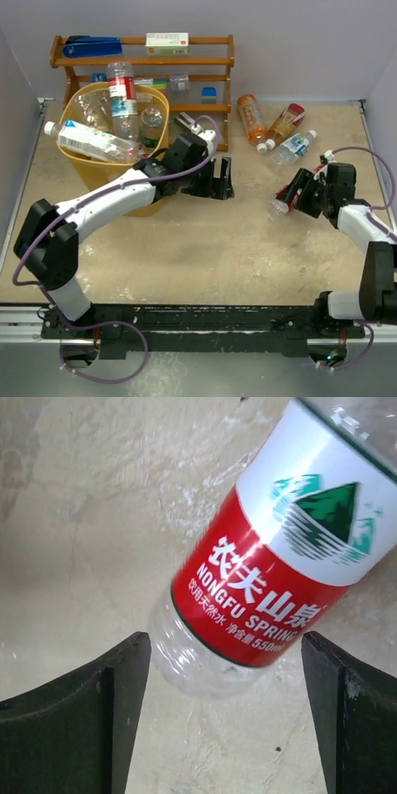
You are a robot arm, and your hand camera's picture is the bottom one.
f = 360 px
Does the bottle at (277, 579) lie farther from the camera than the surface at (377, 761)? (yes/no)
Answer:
yes
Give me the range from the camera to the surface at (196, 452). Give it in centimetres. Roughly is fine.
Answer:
20 centimetres
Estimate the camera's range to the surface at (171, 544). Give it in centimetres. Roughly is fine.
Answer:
23 centimetres
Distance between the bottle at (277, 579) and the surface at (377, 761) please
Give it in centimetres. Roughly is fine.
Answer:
6 centimetres
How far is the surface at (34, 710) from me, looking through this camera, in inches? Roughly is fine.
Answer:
3 inches
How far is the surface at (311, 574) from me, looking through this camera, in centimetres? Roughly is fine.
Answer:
12 centimetres
